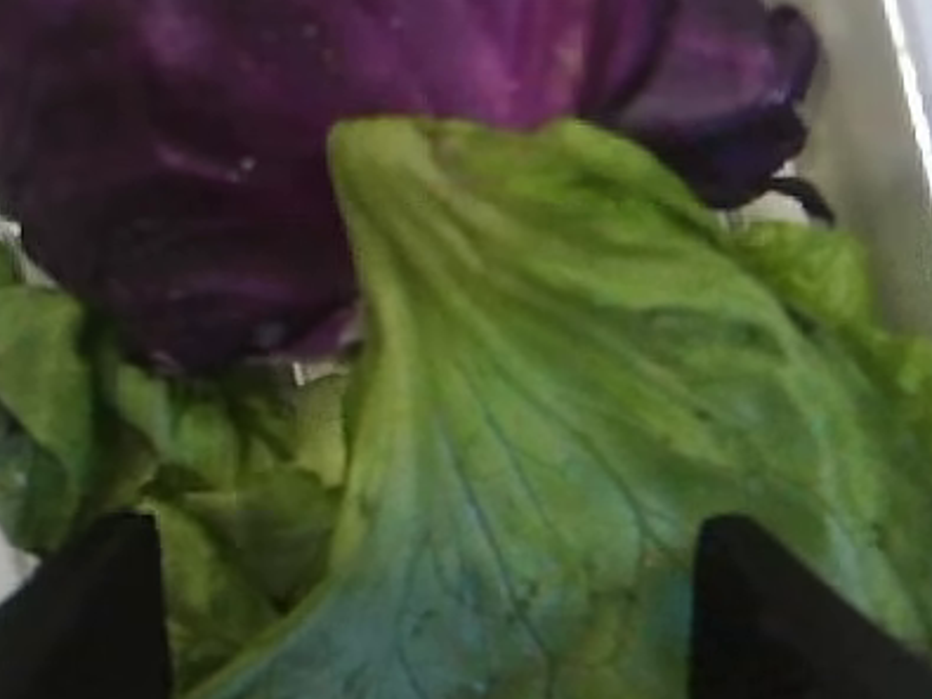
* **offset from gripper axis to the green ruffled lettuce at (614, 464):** 2.2 centimeters to the right / 0.5 centimeters up
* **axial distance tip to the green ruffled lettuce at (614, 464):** 2.0 centimeters
